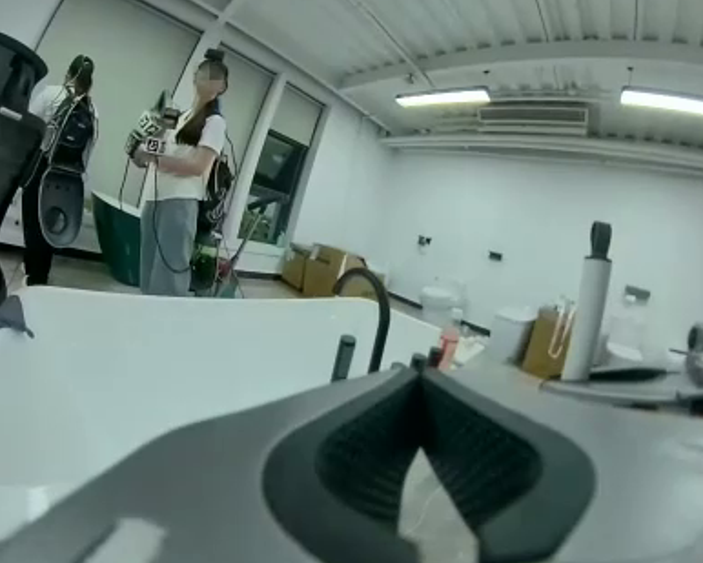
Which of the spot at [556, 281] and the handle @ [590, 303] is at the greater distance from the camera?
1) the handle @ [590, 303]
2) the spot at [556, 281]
2
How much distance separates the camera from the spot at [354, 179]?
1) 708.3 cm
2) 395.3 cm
2
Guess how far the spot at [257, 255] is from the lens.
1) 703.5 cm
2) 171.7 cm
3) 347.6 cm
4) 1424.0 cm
3
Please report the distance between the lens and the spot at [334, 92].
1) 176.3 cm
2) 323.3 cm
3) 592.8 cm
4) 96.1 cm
2
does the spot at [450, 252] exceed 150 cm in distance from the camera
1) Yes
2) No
1
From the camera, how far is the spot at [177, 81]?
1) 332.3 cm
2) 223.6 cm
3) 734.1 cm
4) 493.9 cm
2
